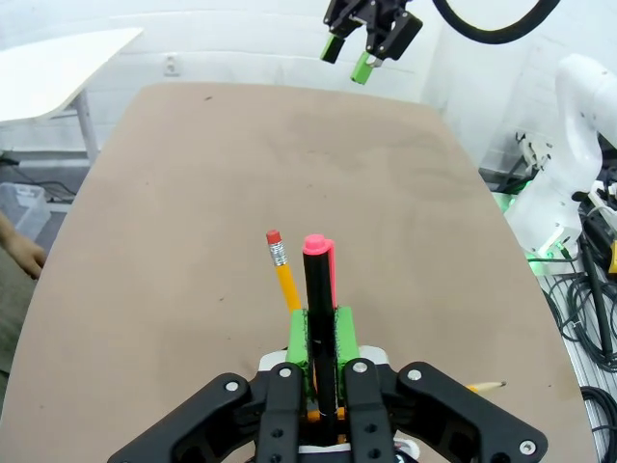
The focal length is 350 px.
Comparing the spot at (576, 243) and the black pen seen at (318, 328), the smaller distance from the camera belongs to the black pen seen at (318, 328).
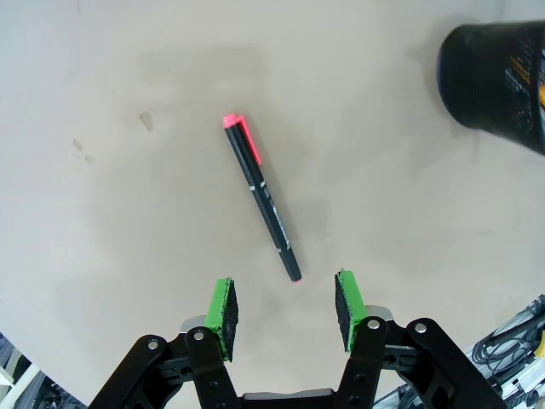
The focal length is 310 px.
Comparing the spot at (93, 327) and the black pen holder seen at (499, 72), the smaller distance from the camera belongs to the black pen holder seen at (499, 72).
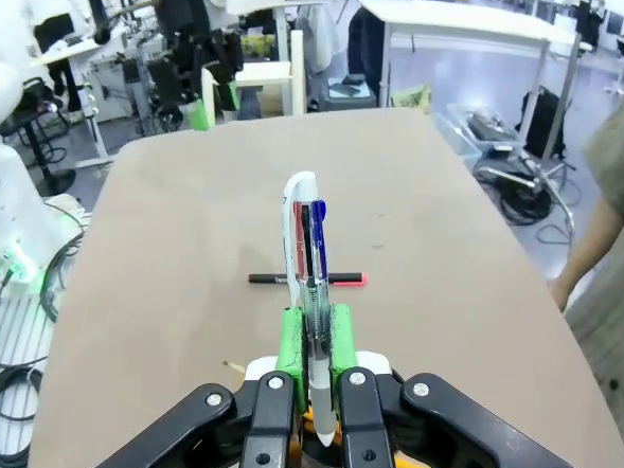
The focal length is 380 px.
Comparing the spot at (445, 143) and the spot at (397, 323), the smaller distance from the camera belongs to the spot at (397, 323).
